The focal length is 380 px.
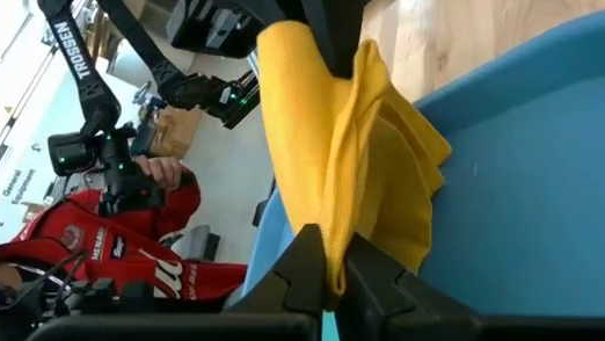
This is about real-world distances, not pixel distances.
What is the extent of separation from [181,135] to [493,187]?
5.697 m

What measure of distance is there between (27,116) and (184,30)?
5.153 metres

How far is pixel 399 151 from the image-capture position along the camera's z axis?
0.554 ft

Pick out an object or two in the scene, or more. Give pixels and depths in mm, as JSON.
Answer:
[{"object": "red jacket", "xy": [133, 258], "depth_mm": 814}]

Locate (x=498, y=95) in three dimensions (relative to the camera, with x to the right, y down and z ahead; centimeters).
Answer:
(10.8, -4.1, 21.2)

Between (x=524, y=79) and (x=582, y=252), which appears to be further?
(x=524, y=79)

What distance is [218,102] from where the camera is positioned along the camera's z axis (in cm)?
69.8

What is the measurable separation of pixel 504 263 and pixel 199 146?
206.92 inches

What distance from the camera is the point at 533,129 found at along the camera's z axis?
7.73 inches

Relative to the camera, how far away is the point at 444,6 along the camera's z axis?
0.303 m

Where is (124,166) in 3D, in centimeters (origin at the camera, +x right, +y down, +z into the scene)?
(-32.7, -0.7, 67.1)

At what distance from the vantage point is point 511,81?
8.00 inches

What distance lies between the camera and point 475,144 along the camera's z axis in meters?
0.224

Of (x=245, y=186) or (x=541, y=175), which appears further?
(x=245, y=186)

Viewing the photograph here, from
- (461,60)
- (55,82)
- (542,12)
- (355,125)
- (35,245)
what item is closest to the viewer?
(355,125)

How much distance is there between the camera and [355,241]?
3.59 inches

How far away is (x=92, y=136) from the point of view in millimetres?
638
